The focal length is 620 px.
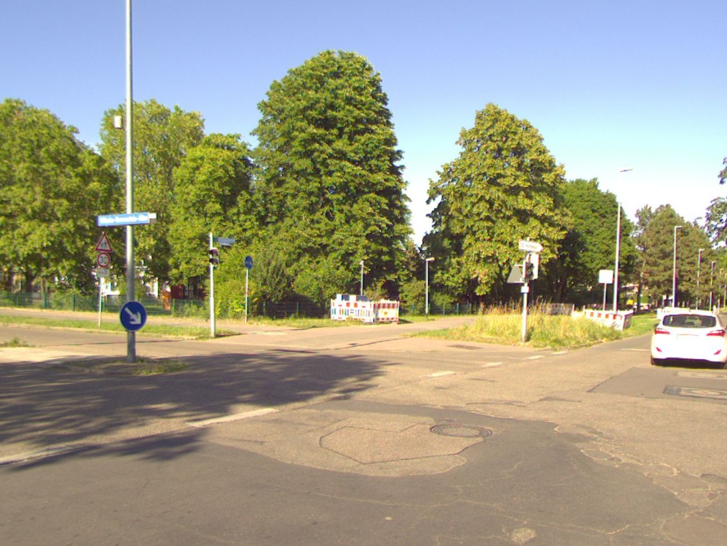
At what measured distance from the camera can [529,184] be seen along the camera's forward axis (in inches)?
2202

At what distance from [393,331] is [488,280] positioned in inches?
1283

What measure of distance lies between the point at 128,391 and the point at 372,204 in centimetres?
3432

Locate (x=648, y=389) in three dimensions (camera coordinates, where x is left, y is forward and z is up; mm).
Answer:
(-4756, 10562, -1880)

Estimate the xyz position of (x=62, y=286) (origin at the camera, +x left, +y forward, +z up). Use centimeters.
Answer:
(1787, 3627, -78)

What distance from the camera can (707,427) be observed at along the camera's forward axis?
7495 millimetres

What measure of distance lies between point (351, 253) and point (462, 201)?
19.1 meters

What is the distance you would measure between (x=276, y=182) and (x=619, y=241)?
134 feet

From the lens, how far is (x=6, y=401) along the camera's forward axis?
293 inches

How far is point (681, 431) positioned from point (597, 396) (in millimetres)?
2498

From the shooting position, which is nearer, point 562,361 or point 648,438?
point 648,438

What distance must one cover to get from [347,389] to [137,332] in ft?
40.4

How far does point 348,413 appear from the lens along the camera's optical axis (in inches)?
299

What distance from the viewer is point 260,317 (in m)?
27.2

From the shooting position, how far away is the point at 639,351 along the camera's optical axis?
19.0 meters

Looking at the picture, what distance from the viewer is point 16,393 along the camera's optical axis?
314 inches

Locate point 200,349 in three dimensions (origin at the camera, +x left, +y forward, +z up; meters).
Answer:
(3.84, 14.46, -1.72)

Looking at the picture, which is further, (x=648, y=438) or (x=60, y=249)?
(x=60, y=249)

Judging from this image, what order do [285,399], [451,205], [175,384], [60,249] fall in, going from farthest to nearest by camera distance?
[451,205], [60,249], [175,384], [285,399]

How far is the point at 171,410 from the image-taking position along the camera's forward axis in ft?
23.5

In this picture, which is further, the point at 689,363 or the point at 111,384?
the point at 689,363

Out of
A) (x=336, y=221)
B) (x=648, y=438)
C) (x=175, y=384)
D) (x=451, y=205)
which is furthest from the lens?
(x=451, y=205)

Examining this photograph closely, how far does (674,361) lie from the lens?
16243mm
